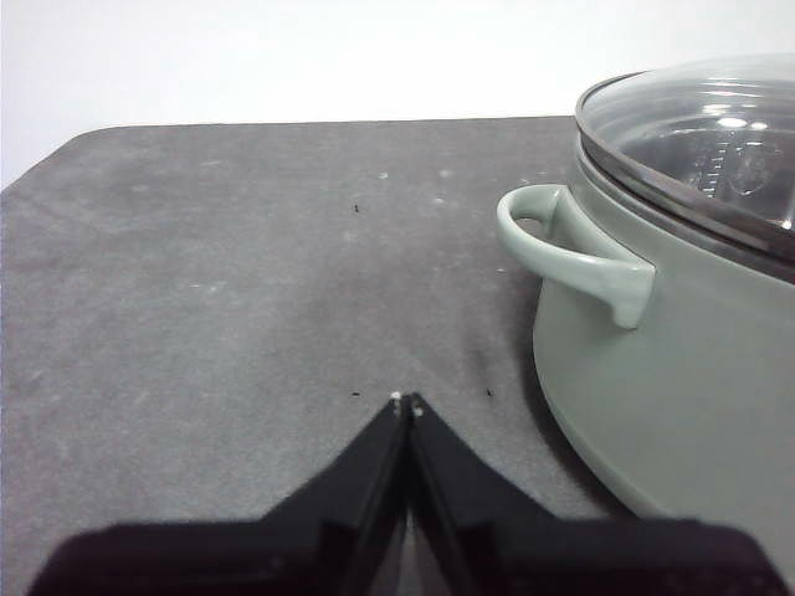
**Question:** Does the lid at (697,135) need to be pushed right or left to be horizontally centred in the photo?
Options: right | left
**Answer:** left

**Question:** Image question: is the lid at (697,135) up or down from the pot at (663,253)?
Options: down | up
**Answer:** up

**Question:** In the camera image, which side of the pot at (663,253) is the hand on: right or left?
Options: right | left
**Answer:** left

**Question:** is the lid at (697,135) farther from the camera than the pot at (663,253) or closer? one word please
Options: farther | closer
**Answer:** farther

